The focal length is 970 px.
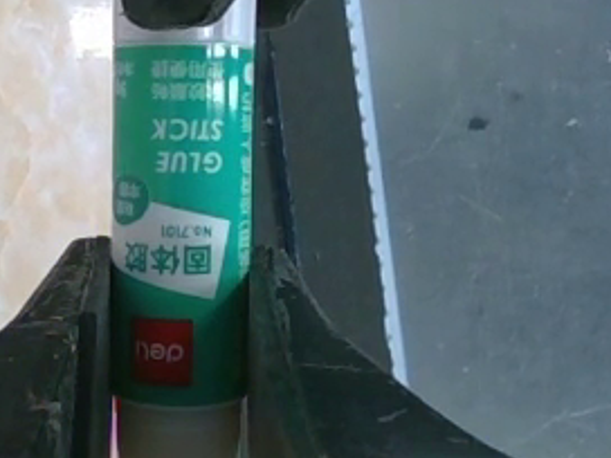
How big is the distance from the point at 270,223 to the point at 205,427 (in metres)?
0.270

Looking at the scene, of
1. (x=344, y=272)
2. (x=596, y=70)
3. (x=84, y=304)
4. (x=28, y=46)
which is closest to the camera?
(x=84, y=304)

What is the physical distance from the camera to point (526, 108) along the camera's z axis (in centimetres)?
55.6

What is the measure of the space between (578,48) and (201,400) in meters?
0.530

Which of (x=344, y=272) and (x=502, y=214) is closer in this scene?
(x=344, y=272)

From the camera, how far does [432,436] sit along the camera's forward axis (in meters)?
0.081

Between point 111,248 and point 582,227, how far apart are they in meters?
0.493

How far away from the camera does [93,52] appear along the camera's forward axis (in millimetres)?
341

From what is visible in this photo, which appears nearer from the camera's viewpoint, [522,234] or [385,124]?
[385,124]

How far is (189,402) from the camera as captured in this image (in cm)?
12.9

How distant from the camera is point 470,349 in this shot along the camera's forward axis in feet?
1.607

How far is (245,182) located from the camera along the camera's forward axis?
13.0cm

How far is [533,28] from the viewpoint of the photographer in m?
0.572

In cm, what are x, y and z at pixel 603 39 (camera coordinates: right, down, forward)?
(18.7, -12.1, 63.6)

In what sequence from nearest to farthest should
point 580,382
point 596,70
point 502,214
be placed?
point 502,214 → point 580,382 → point 596,70

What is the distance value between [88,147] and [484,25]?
0.272 meters

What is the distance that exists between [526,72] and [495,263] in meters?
0.118

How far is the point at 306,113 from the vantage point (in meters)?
0.417

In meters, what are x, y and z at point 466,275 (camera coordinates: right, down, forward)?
(0.077, 0.022, 0.494)

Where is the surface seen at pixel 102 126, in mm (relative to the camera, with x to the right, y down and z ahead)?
(-73, -37, 342)

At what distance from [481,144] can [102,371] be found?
1.374 feet

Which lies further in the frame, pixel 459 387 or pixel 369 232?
pixel 459 387

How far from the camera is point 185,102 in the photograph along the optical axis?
4.85 inches
